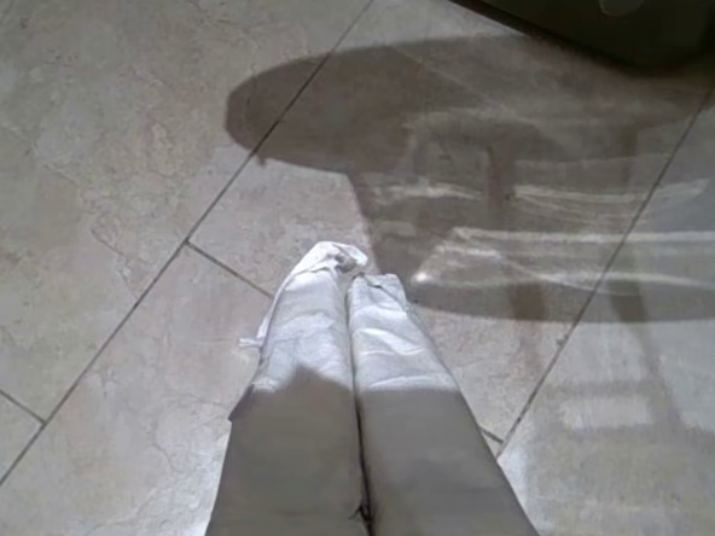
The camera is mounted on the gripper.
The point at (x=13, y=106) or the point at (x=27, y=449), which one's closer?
Looks like the point at (x=27, y=449).

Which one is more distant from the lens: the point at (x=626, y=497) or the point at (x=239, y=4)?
the point at (x=239, y=4)

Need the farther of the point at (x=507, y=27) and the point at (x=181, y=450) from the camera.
The point at (x=507, y=27) is the farther one.

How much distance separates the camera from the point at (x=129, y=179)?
Its depth is about 0.759 meters.

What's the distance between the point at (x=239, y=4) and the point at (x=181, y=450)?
I'd say 0.469 meters.

